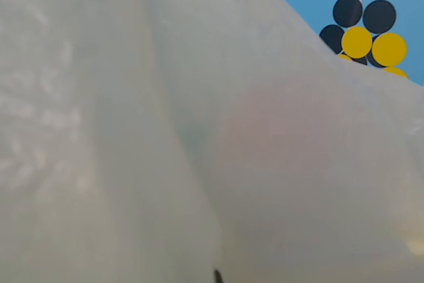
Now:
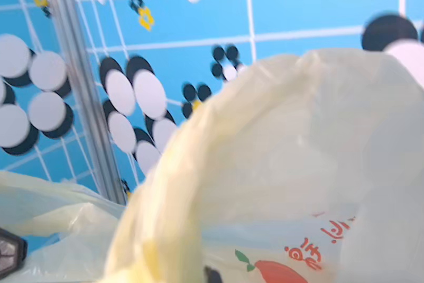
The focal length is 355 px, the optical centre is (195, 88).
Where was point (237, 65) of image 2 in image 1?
out of view
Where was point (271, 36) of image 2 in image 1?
out of view
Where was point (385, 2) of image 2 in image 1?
out of view
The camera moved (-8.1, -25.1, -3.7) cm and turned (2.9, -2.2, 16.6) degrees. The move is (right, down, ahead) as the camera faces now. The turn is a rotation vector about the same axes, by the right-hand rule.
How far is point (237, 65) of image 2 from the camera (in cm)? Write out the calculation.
Match in image 1: out of view, so can't triangulate
Estimated depth ≈ 51.9 cm
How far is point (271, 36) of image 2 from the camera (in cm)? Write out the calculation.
Match in image 1: out of view, so can't triangulate
Estimated depth ≈ 46.7 cm
